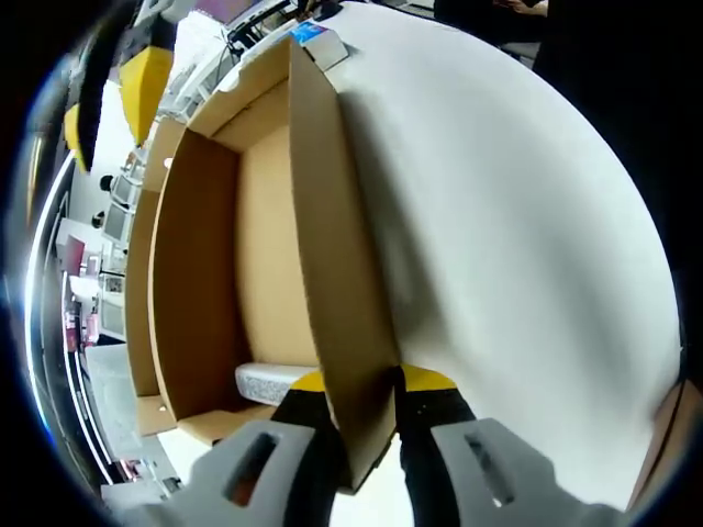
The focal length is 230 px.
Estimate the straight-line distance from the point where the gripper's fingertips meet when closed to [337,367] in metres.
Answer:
0.058

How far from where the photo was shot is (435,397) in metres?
0.075

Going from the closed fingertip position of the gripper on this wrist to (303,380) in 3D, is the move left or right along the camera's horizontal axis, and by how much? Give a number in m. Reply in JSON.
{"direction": "left", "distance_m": 0.024}

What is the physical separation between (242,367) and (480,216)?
21.0cm

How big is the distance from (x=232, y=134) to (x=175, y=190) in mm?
104

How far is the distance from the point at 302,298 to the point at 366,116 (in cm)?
16.7

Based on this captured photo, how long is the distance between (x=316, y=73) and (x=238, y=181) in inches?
6.29

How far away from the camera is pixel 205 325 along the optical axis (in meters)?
0.167

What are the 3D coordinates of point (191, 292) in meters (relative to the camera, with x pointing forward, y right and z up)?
(0.162, -0.153, -0.024)

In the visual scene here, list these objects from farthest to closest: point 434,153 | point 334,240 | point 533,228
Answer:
point 434,153 > point 533,228 > point 334,240

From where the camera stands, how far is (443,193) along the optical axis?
5.67 inches

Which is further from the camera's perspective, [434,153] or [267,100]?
[267,100]

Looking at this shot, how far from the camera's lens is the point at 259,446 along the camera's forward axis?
4.5 cm

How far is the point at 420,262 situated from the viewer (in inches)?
5.65

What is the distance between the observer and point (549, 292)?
109 mm

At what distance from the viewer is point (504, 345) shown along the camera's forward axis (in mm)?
116

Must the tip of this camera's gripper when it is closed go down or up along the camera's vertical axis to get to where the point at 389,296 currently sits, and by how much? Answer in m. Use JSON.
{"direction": "up", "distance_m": 0.030}

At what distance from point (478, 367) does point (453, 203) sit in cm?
10.5

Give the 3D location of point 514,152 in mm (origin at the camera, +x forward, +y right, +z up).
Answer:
(127, 108, 82)

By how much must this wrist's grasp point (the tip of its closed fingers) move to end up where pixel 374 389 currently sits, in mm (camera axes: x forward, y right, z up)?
(-34, 6, -3)

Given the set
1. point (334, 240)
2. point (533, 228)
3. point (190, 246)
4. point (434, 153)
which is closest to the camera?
point (334, 240)

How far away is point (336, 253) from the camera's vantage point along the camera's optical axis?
0.312 ft

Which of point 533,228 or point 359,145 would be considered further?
point 359,145

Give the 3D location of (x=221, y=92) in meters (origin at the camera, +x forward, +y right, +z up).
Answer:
(0.148, -0.144, 0.173)

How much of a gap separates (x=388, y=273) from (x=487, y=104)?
0.164m

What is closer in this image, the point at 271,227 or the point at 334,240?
the point at 334,240

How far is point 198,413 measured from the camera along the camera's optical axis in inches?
4.78
